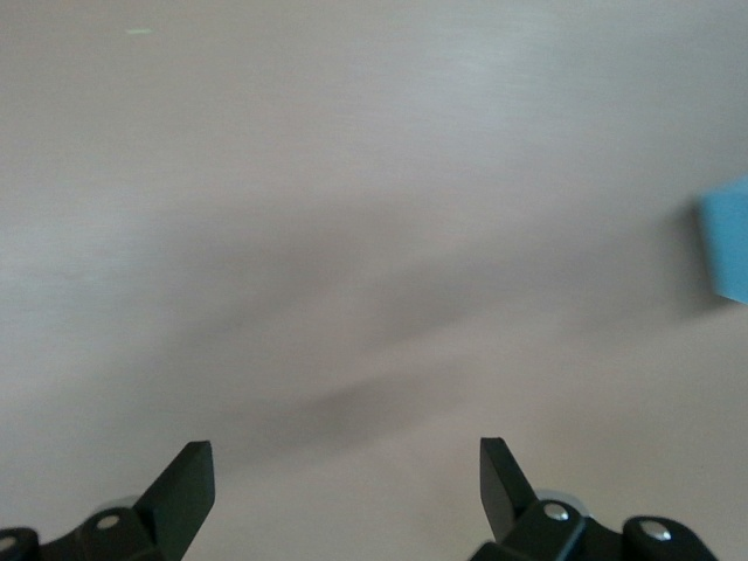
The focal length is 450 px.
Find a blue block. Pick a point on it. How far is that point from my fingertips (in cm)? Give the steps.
Where the fingertips would meet: at (346, 446), depth ≈ 16.4 cm
Blue block: at (722, 209), depth ≈ 21.0 cm
Forward = object depth - fingertip depth = 21.0 - 16.4 = 4.6 cm
Right of the fingertips ≈ 17.3 cm
Down from the fingertips ≈ -9.4 cm
Total distance = sqrt(forward^2 + right^2 + down^2) = sqrt(4.6^2 + 17.3^2 + (-9.4)^2) = 20.2 cm
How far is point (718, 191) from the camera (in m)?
0.219
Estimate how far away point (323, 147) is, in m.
0.215
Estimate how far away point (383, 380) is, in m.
0.245
